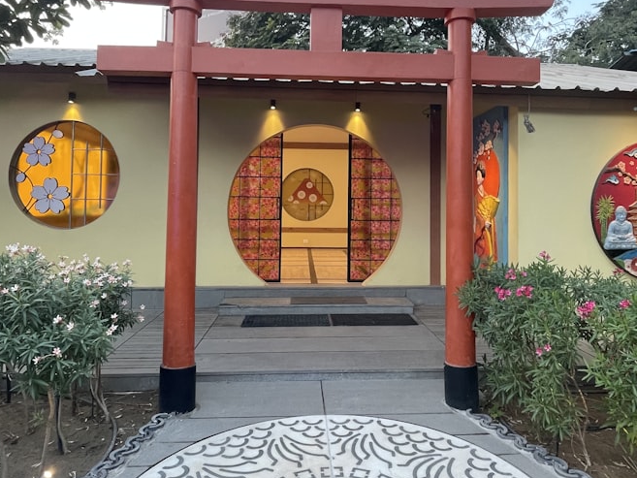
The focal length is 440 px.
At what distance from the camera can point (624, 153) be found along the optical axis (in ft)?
17.3

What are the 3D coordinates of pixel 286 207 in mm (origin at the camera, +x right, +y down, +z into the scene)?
(-773, -845, 10997)

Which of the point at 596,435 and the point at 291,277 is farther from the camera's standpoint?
the point at 291,277

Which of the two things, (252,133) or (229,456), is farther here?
(252,133)

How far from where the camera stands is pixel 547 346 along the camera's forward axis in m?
2.64

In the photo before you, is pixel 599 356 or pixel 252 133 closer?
pixel 599 356

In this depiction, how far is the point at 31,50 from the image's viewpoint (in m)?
8.28

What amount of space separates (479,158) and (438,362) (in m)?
3.25

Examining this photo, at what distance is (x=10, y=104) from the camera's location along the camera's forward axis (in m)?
5.75

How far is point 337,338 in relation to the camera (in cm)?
469

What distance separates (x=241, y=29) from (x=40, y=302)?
10.0 meters

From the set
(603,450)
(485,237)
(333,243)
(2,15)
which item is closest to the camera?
(603,450)

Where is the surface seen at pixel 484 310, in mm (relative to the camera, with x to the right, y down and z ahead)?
(1210, 505, 3236)

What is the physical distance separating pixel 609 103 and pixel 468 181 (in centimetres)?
325

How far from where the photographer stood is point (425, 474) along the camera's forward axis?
8.46 feet

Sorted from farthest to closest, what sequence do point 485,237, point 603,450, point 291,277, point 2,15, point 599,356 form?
point 291,277 → point 485,237 → point 2,15 → point 603,450 → point 599,356

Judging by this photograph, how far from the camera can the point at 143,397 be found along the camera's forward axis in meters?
3.78

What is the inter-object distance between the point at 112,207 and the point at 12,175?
1.31m

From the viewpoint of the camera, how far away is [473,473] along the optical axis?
2582 mm

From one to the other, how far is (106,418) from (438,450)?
2.34 m

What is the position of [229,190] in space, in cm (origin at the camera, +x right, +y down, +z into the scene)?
(-127, -73, 637)

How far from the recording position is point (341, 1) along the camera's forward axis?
3240 mm

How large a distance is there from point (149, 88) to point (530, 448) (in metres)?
5.45
